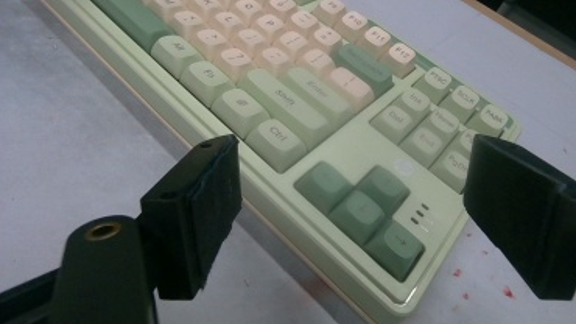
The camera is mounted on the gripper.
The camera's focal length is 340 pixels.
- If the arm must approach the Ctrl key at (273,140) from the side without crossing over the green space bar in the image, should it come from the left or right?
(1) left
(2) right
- 2
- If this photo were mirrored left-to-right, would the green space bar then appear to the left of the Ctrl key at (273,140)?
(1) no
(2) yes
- 1
